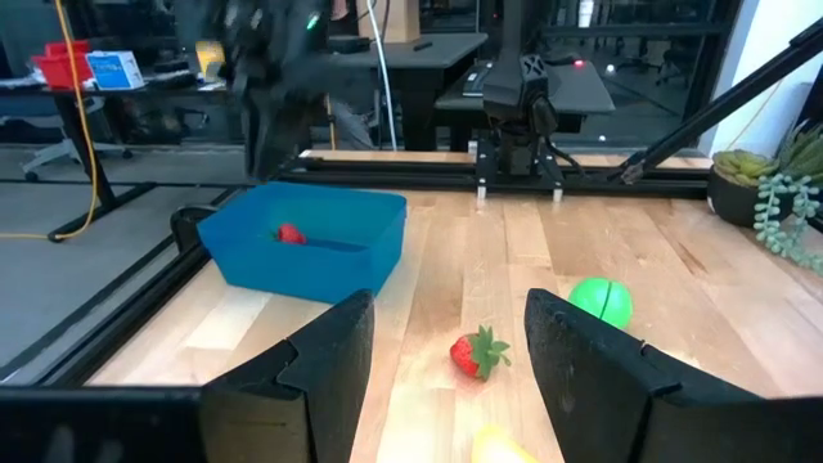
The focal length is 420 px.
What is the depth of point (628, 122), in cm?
321.1
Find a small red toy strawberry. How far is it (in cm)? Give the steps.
Pixel: (476, 351)
Edges: (464, 372), (495, 341)
Size in the image = sqrt((495 - 464)^2 + (372 - 341)^2) = 44 px
True size: about 3.3 cm
Depth = focal length * true size / size in the image = 420 * 3.3 / 44 = 31.5 cm
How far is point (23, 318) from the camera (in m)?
1.600
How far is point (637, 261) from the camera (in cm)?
45.0
